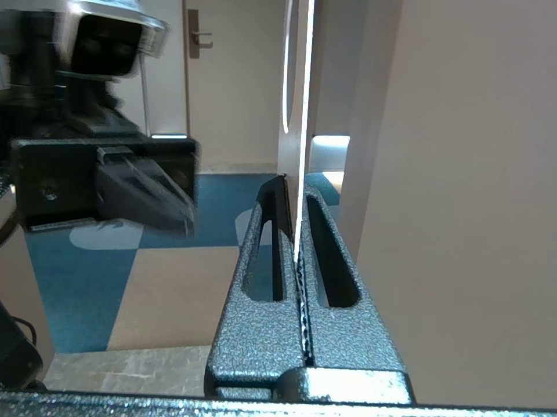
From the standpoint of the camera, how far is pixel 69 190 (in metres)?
0.194

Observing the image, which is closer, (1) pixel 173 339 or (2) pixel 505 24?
(2) pixel 505 24

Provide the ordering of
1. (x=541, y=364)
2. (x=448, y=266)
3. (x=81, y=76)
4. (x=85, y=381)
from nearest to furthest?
1. (x=81, y=76)
2. (x=541, y=364)
3. (x=448, y=266)
4. (x=85, y=381)

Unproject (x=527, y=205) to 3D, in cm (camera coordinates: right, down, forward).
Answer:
(21.7, -0.2, 34.1)

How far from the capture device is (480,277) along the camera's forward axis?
409 mm

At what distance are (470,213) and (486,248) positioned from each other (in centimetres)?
4.8

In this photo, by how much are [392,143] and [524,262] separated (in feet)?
1.206

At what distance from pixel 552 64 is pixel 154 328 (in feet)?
3.753

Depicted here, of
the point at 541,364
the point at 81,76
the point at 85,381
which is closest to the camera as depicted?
the point at 81,76

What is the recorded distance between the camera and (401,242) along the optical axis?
0.634m

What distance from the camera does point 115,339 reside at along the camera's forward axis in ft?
3.610

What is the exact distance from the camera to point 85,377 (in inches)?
37.89

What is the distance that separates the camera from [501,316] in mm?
376

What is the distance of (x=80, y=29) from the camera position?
0.672 feet

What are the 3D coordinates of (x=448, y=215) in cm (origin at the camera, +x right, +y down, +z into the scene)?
(21.0, 0.8, 47.9)

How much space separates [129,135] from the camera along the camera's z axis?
0.693 feet

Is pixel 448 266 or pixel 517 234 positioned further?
pixel 448 266

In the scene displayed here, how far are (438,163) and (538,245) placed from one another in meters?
0.199

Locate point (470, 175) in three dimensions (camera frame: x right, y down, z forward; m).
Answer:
(0.213, -0.037, 0.433)

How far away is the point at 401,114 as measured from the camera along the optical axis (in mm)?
634

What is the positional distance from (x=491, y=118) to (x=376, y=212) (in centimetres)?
37.5

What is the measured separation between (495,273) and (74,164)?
0.387m

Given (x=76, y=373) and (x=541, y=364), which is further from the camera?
(x=76, y=373)
